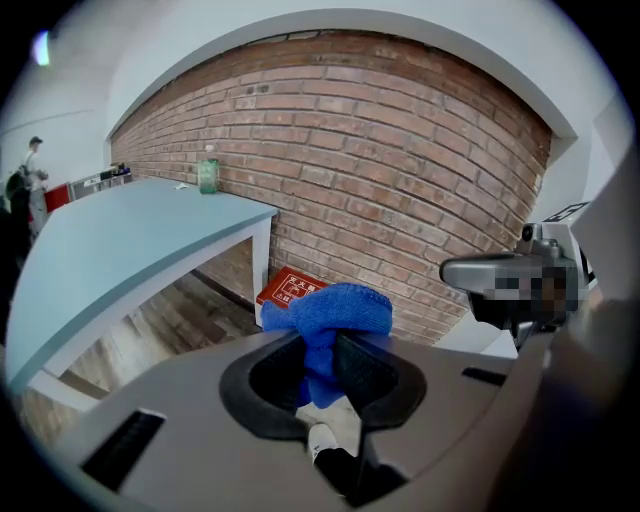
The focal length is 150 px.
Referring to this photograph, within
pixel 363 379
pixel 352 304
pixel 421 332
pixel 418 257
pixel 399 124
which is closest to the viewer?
pixel 363 379

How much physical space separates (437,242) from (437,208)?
116 millimetres

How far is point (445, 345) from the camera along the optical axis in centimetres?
55.5

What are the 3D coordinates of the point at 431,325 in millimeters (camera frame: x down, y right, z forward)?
(336, 525, 584)

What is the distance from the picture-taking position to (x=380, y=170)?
408 mm

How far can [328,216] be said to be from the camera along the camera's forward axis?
0.522 metres

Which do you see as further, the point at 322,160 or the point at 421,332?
the point at 421,332

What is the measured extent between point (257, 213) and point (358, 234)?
352mm

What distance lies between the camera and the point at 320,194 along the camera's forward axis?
1.630 ft

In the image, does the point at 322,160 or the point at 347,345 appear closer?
the point at 347,345

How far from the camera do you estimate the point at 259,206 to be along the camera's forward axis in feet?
1.751

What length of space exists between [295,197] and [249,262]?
0.440 m

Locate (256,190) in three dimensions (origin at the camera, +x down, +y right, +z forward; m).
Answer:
(-0.261, -0.260, 0.560)

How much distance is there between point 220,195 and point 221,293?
75.9cm

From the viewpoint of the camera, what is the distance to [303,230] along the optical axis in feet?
1.892

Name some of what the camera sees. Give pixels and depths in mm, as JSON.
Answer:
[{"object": "red box", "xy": [291, 289], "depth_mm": 529}, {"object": "green bottle", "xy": [209, 172], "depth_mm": 484}, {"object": "blue cloth", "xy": [331, 319], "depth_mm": 85}]

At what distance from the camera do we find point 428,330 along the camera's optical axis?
0.601 metres

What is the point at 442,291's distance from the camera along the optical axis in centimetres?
50.2
